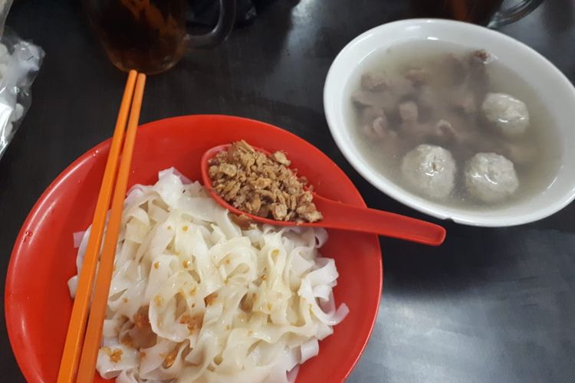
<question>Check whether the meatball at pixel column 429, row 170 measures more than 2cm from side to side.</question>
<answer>Yes.</answer>
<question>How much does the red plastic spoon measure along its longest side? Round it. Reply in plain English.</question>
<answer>The real-world length of the red plastic spoon comes to approximately 12cm.</answer>
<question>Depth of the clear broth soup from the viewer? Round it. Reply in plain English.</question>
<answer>Looking through the camera, the clear broth soup is about 39cm away.</answer>
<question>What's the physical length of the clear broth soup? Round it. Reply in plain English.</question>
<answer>Judging from the image, the clear broth soup is about 14cm long.</answer>
